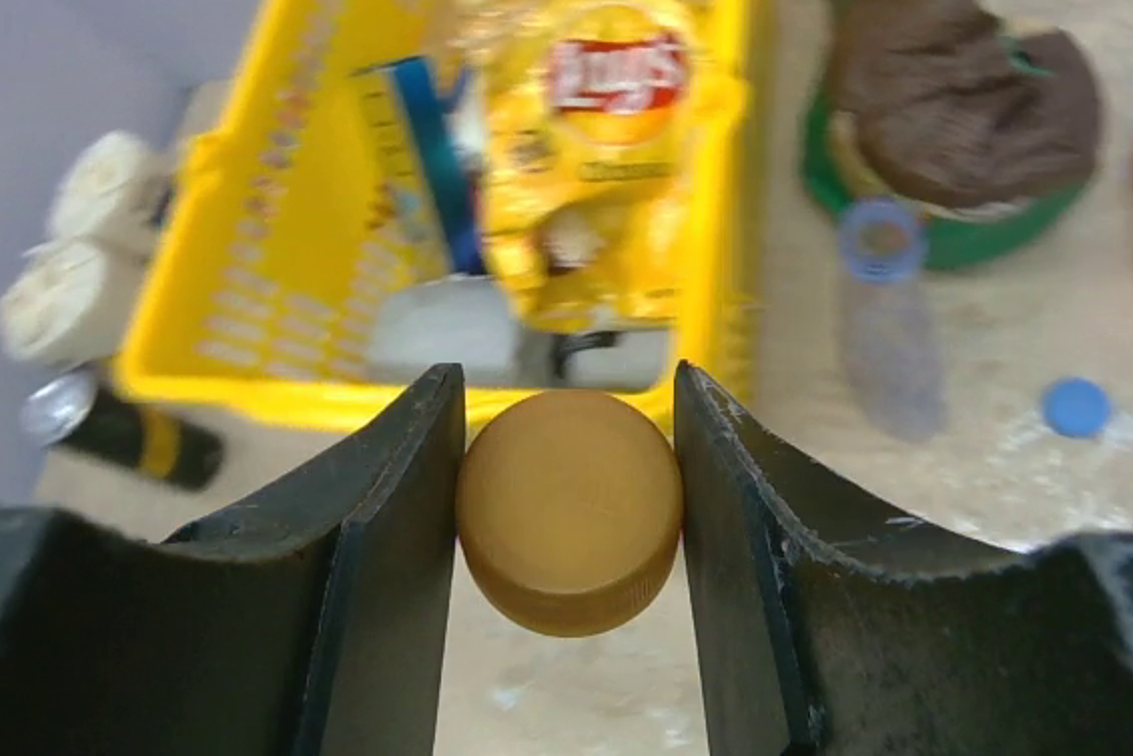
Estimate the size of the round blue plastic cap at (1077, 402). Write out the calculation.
Real span ~ 3.2 cm
Edges: (1077, 378), (1077, 436)
Span in the image = 436 - 378 = 58 px
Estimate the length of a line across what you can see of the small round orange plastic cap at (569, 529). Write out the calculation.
Real span ~ 4.1 cm
Edges: (569, 390), (569, 634)
Span in the image = 634 - 390 = 244 px
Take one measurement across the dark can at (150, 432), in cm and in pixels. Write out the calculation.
Real span ~ 15.2 cm
Edges: (29, 397), (222, 454)
Span in the image = sqrt((222 - 29)**2 + (454 - 397)**2) = 201 px
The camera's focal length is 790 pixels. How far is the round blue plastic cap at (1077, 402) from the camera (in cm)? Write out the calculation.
Depth = focal length * real span / span in the image = 790 * 3.2 / 58 = 43.6 cm
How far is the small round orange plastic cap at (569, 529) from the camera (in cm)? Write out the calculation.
Depth = focal length * real span / span in the image = 790 * 4.1 / 244 = 13.3 cm
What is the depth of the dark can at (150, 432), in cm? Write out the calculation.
Depth = focal length * real span / span in the image = 790 * 15.2 / 201 = 59.7 cm
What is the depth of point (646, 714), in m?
0.470
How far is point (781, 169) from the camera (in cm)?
58.4
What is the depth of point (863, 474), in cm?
47.8
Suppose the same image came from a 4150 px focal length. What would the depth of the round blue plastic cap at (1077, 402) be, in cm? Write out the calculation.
Depth = focal length * real span / span in the image = 4150 * 3.2 / 58 = 229.0 cm
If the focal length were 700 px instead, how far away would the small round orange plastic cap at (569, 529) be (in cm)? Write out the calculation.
Depth = focal length * real span / span in the image = 700 * 4.1 / 244 = 11.8 cm
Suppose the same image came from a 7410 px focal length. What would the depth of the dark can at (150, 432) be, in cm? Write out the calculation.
Depth = focal length * real span / span in the image = 7410 * 15.2 / 201 = 560.4 cm
